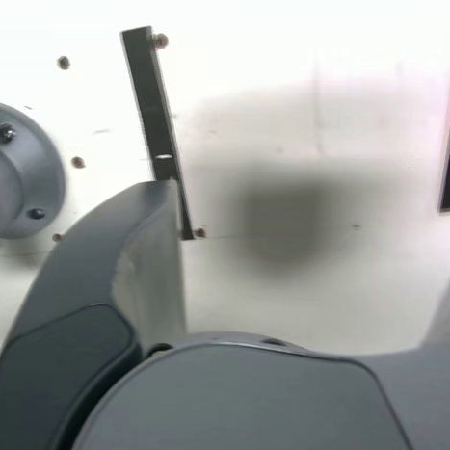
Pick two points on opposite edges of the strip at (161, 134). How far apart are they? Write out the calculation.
True span ≈ 1.9 cm
Endpoints: (145, 138), (172, 132)
Span in pixels = √((172 − 145)² + (138 − 132)²) = 28 px
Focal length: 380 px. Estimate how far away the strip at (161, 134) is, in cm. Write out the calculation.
Depth = focal length × true span / span in pixels = 380 × 1.9 / 28 = 25.8 cm
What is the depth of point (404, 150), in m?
0.24
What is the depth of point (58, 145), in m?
0.27
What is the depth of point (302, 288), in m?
0.30
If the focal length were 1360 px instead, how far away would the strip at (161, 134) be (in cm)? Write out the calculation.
Depth = focal length × true span / span in pixels = 1360 × 1.9 / 28 = 92.3 cm
